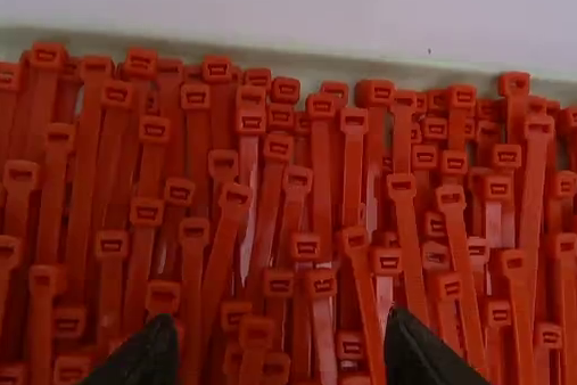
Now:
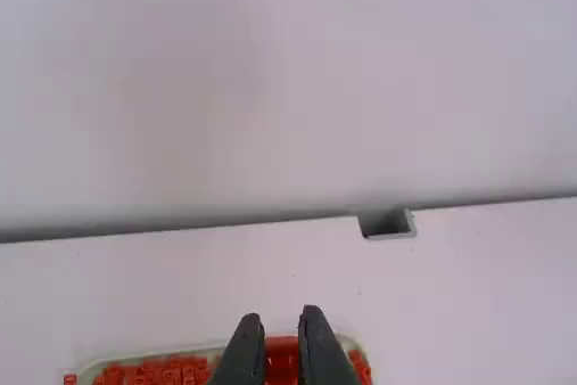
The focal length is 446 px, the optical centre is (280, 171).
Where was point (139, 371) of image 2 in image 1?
[116, 72]
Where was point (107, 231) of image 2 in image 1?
out of view
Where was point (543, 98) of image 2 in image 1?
out of view
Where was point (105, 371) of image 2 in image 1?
[24, 55]
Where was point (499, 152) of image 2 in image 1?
out of view
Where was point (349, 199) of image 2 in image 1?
out of view
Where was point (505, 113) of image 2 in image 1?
out of view
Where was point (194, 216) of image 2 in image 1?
out of view
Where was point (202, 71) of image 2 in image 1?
out of view
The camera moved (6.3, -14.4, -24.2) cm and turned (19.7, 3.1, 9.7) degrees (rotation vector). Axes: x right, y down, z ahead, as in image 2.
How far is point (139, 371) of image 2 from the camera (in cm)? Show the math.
Match in image 1: (116, 72)
Lens distortion: small
With the camera's turn undone = (116, 72) rotated by (-19.7, -3.1, -9.7) degrees = (87, 258)
Shift in y = 258 − 371 = -113 px
Pixels from centre = 258 − 171 = 87 px
Depth = (focal length × move down − pixels from centre × move ahead) / shift = (446 × (-14.4) − 87 × (-24.2)) / (-113) = (-6422.4 − (-2105.4)) / (-113) = -4317 / (-113) = 38.2 cm
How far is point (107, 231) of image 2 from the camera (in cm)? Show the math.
Match in image 1: out of view, so can't triangulate
Depth by eye ≈ 47.6 cm
